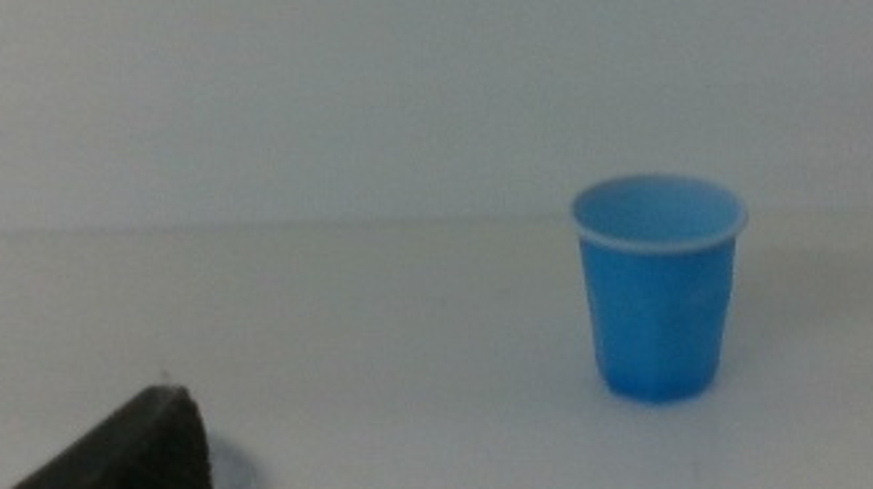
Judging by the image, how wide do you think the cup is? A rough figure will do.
6 cm.

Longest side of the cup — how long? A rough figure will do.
9 cm.

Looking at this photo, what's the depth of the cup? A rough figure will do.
44 cm.

